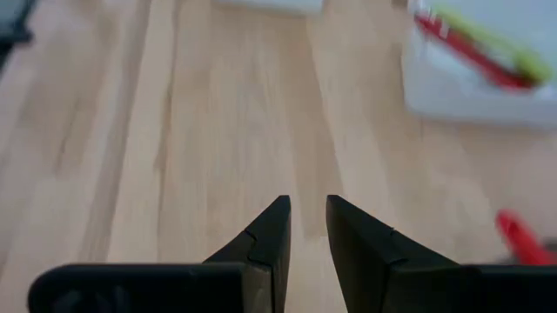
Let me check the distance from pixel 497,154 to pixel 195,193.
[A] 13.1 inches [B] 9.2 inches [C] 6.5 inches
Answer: [A] 13.1 inches
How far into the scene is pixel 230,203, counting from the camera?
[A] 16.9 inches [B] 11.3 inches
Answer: [B] 11.3 inches
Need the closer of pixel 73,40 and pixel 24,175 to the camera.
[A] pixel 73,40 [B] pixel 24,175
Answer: [B] pixel 24,175
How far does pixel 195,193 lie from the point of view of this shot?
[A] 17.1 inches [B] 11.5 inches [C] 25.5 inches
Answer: [B] 11.5 inches
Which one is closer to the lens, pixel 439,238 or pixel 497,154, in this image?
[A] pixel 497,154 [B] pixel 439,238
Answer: [B] pixel 439,238
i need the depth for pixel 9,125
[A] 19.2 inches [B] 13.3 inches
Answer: [B] 13.3 inches
